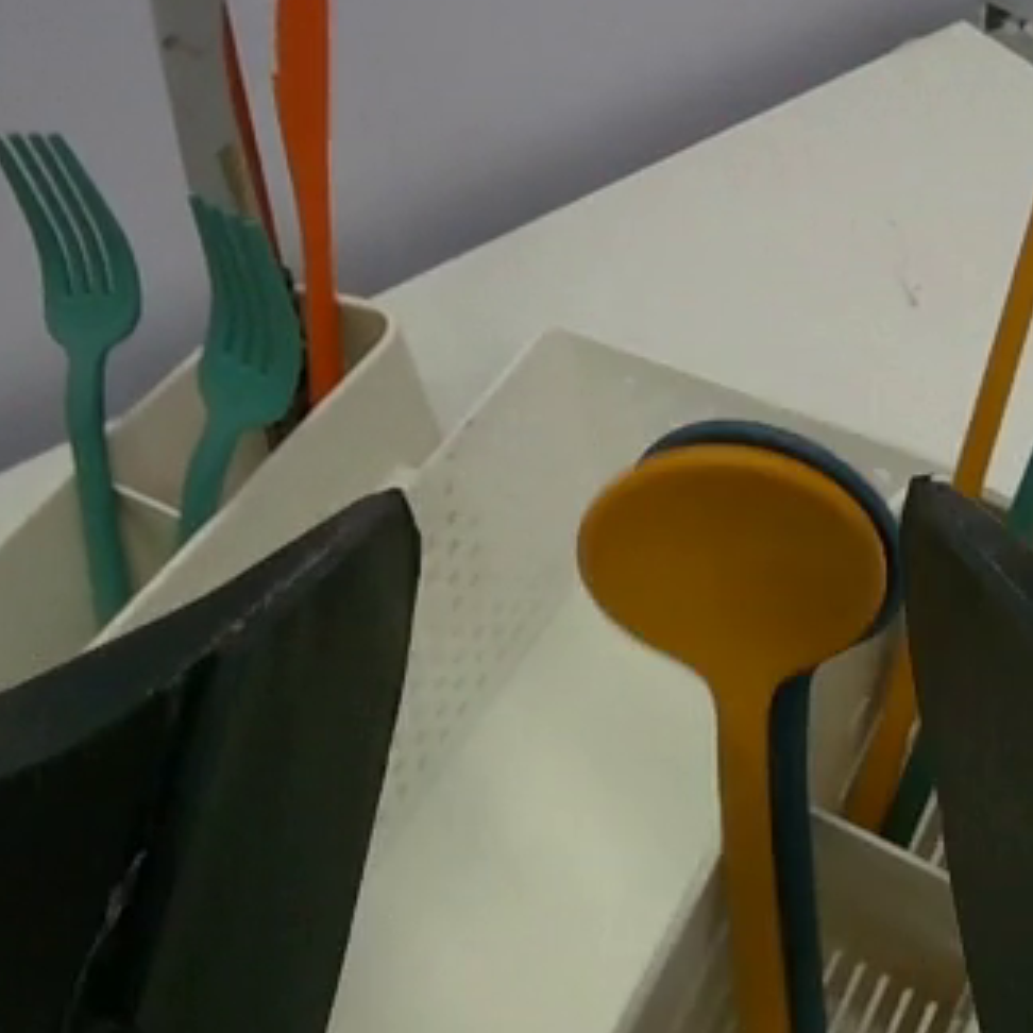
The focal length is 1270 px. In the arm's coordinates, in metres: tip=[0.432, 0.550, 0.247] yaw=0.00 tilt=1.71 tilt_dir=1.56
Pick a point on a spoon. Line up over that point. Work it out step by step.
Spoon: pixel (734, 559)
Going straight down, the gripper lands at: (689, 702)
Offset right in the image ≈ 0.008 m
Offset up in the image ≈ 0.009 m
Image right, in the arm's axes = (cos(yaw), sin(yaw)) = (cos(0.00), sin(0.00)) = (1.000, 0.000)
Image up, in the arm's axes = (-sin(yaw), cos(yaw)) = (0.000, 1.000)
Move = offset right * image right + offset up * image up = 0.008 * (1.000, 0.000) + 0.009 * (0.000, 1.000) = (0.008, 0.009) m
Goal = tip + move = (0.432, 0.550) + (0.008, 0.009) = (0.440, 0.559) m
Distance to move = sqrt(0.008^2 + 0.009^2) = 0.012 m
Lined up before the move (within 0.02 m)? 0.012 < 0.02, so yes
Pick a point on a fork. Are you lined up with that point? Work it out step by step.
Fork: pixel (253, 358)
Going straight down, the gripper lands at: (689, 702)
Offset right in the image ≈ -0.086 m
Offset up in the image ≈ 0.085 m
Image right, in the arm's axes = (cos(yaw), sin(yaw)) = (cos(0.00), sin(0.00)) = (1.000, 0.000)
Image up, in the arm's axes = (-sin(yaw), cos(yaw)) = (0.000, 1.000)
Move = offset right * image right + offset up * image up = -0.086 * (1.000, 0.000) + 0.085 * (0.000, 1.000) = (-0.086, 0.085) m
Goal = tip + move = (0.432, 0.550) + (-0.086, 0.085) = (0.346, 0.635) m
Distance to move = sqrt((-0.086)^2 + 0.085^2) = 0.121 m
Lined up (within 0.02 m)? 0.121 >= 0.02, so no
